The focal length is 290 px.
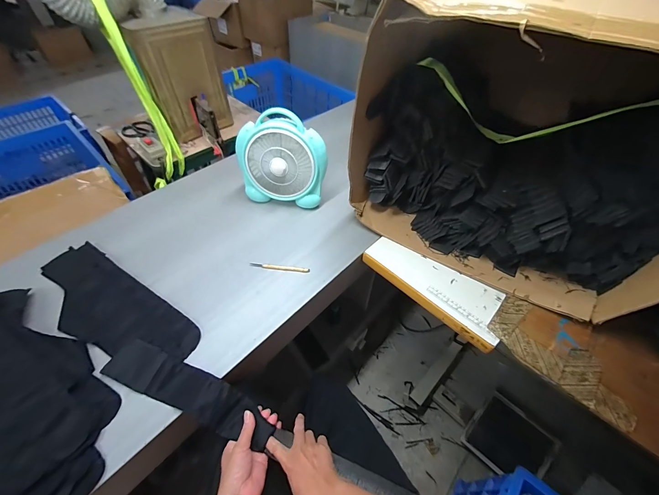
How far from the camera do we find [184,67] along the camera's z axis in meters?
0.898

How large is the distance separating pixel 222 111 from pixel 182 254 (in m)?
0.589

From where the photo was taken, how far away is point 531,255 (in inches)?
25.30

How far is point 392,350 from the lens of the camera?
1.321 m

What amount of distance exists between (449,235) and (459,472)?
2.988ft

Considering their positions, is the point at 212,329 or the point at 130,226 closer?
the point at 212,329

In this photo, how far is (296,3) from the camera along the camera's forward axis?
2013 millimetres

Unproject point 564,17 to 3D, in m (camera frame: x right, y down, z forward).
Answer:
(0.332, -0.325, 0.413)

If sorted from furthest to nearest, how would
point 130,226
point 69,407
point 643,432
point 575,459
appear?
point 575,459
point 130,226
point 643,432
point 69,407

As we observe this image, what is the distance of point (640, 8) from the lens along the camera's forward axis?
422 millimetres

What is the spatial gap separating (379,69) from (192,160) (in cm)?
69.6

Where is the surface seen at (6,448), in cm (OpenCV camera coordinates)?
(-48.8, 30.3, 44.1)

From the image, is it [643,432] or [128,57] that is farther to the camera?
[128,57]

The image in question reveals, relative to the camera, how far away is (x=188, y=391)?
1.731ft

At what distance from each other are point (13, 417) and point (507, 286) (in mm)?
949

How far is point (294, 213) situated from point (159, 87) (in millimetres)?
569

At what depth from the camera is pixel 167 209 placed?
0.826 metres

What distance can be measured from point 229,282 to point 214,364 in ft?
0.623

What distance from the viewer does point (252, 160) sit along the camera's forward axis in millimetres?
807

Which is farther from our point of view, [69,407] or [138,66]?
[138,66]

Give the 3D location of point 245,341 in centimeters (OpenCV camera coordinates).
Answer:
(-17.0, 19.0, 59.1)

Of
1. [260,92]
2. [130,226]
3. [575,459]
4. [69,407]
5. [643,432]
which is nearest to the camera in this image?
[69,407]

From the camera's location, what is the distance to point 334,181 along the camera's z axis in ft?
3.913
